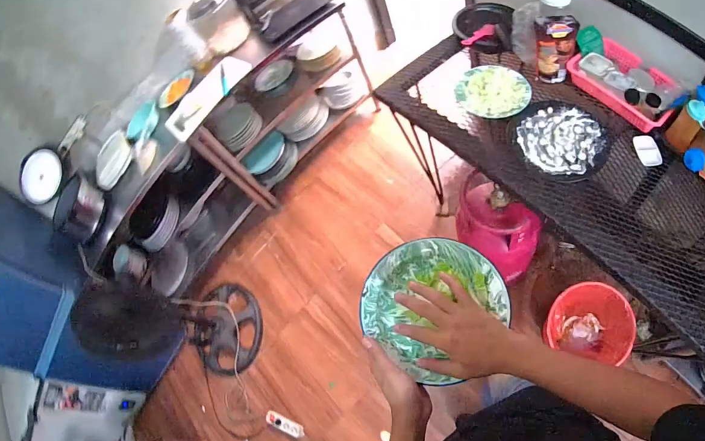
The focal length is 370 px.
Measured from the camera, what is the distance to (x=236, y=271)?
1.97 metres

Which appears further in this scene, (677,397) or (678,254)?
(678,254)

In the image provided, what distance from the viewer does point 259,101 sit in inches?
71.53

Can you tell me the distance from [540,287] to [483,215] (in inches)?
22.75

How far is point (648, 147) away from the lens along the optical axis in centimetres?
72.4

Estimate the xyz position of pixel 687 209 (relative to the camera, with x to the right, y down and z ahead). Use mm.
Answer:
(823, -54, 651)

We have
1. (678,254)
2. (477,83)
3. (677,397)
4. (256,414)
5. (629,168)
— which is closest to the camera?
(677,397)

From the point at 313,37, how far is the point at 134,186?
1101 millimetres

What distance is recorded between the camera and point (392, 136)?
1942 mm

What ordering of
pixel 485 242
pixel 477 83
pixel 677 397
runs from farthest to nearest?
pixel 485 242
pixel 477 83
pixel 677 397

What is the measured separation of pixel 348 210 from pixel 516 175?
1144 millimetres

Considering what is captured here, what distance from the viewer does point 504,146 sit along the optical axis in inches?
34.52

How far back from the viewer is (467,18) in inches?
42.44

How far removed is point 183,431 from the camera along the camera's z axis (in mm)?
1654

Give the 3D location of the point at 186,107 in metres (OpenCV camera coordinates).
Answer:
(-0.774, -0.505, 1.501)

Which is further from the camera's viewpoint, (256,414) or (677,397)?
(256,414)

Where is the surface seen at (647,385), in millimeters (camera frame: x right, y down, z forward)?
(322, 185, 288)

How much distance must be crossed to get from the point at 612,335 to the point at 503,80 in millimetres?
983

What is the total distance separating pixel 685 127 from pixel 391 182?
1317mm

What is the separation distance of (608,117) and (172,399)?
7.840 ft

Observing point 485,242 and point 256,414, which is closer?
point 485,242

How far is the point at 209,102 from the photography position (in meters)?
1.42

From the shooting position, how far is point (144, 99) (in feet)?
5.08
